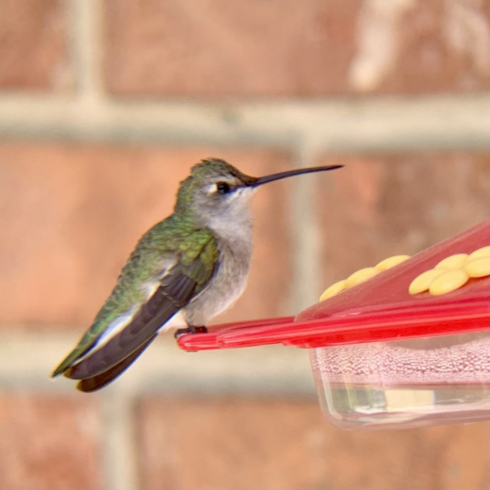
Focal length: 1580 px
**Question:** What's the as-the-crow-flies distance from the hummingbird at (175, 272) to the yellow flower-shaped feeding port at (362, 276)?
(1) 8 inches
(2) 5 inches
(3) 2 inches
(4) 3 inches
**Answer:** (4) 3 inches

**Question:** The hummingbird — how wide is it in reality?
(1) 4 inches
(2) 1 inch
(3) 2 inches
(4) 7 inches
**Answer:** (2) 1 inch

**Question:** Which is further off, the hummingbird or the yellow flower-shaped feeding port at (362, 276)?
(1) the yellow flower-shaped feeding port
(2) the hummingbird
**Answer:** (2) the hummingbird

